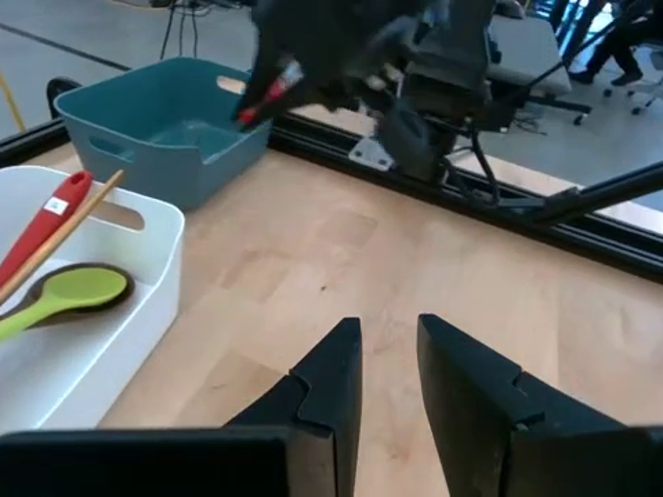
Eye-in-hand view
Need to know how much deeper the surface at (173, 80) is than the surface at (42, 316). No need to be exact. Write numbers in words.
Twenty-six centimetres

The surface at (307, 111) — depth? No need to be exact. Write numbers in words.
Sixty-five centimetres

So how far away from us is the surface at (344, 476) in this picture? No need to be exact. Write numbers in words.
Seven centimetres

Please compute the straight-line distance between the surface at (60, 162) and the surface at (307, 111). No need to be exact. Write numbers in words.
Thirty-two centimetres

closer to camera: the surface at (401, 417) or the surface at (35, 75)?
The surface at (401, 417)

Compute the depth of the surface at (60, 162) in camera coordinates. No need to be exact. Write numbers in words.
Forty-seven centimetres

